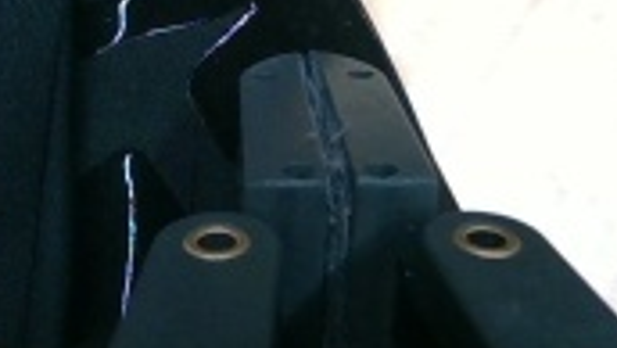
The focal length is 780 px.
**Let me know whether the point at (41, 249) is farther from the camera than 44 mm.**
Yes.

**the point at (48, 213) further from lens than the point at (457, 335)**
Yes.

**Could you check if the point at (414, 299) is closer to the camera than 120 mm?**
Yes.

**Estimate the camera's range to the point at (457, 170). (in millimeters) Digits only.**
121

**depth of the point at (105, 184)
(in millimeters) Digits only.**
99

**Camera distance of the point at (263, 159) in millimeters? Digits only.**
87

